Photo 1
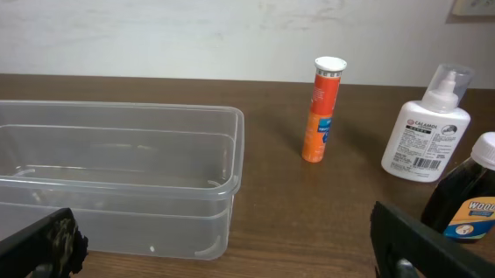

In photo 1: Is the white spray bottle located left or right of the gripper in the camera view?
right
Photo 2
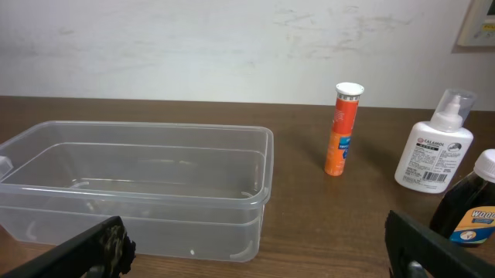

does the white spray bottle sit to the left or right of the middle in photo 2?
right
